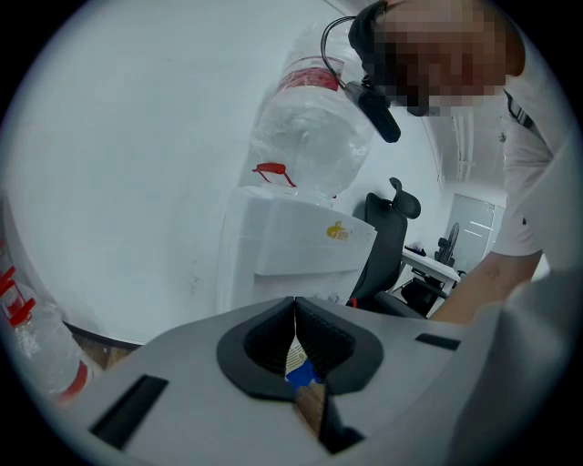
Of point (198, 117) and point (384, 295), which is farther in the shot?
point (384, 295)

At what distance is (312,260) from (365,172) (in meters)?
0.619

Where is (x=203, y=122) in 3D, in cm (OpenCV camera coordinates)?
(-23.0, -28.2, 26.4)

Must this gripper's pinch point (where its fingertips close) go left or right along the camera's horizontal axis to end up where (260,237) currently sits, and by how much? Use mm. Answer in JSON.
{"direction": "left", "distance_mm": 44}

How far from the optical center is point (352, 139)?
0.206 m

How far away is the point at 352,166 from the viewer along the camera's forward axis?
0.237 metres

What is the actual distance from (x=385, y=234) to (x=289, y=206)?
70.6cm

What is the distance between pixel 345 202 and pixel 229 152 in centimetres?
49.7

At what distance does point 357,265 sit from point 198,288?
1.608 ft

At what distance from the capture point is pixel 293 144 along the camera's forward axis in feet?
0.658

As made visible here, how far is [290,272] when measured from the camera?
18.5cm

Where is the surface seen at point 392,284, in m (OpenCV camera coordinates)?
(0.650, 0.351, 0.740)

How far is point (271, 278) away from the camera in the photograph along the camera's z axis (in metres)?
0.208

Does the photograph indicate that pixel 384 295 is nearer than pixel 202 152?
No

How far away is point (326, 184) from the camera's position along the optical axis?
0.814ft

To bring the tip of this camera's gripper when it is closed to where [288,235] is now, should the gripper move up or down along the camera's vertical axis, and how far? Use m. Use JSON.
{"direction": "up", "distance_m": 0.048}

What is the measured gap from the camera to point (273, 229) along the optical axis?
15.5cm

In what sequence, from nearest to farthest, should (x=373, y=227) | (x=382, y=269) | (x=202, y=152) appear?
(x=373, y=227)
(x=202, y=152)
(x=382, y=269)

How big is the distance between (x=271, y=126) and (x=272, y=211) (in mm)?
167

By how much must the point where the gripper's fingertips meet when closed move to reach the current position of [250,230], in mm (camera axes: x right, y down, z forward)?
(-53, -53, 33)

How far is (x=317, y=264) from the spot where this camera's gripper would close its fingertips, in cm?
10.0

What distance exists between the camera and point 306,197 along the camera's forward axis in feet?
0.836

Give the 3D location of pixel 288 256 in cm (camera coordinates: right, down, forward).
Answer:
(-0.5, 3.3, 17.4)

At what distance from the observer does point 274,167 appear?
0.723 ft

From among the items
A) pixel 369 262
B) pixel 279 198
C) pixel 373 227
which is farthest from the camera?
pixel 369 262

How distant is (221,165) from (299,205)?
0.294 meters

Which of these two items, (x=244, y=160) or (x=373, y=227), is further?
(x=244, y=160)
